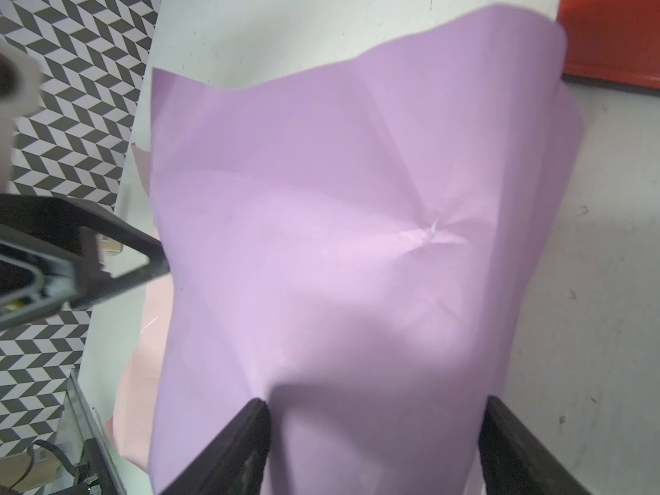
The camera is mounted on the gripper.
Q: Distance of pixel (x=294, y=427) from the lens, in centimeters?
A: 8.6 cm
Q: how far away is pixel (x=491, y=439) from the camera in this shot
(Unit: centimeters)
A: 7.3 cm
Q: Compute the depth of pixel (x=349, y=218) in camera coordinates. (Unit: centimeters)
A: 8.3 cm
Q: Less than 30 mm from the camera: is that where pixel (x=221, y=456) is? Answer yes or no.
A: no
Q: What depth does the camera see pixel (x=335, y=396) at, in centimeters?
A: 8.2 cm
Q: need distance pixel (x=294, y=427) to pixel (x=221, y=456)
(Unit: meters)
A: 0.024 m
